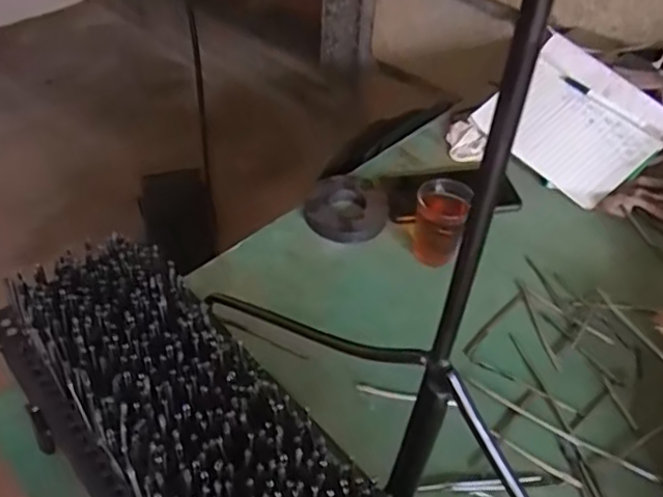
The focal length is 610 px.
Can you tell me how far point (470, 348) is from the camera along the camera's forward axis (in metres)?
0.59

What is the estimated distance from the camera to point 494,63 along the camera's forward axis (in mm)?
1288

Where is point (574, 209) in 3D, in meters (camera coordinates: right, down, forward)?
(0.291, -0.048, 0.744)

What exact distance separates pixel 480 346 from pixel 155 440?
0.34m

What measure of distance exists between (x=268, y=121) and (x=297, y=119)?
0.08 m

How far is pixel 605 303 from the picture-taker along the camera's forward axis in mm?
645

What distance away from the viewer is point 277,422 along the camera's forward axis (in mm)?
396

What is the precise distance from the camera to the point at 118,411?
1.291 feet

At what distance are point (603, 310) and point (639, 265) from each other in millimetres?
87

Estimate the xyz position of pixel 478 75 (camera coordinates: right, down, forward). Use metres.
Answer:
(0.315, -0.373, 1.315)

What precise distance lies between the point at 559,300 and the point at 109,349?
45.4 centimetres

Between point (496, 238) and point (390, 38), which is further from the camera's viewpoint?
point (390, 38)

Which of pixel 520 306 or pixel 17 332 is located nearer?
pixel 17 332

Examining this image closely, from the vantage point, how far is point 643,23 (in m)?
1.03

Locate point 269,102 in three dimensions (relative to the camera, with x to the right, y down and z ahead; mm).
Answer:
(-171, -401, 1653)

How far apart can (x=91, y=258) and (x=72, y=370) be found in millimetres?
112

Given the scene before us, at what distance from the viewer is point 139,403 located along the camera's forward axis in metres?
0.40

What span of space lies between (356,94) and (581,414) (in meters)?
1.24

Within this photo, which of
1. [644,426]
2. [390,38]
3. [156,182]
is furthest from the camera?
[156,182]

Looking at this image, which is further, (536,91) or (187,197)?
(187,197)

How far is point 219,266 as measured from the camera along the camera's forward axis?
2.117 ft

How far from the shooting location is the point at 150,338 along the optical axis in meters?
0.43

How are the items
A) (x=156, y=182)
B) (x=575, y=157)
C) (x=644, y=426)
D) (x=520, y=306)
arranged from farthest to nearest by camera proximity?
(x=156, y=182)
(x=575, y=157)
(x=520, y=306)
(x=644, y=426)
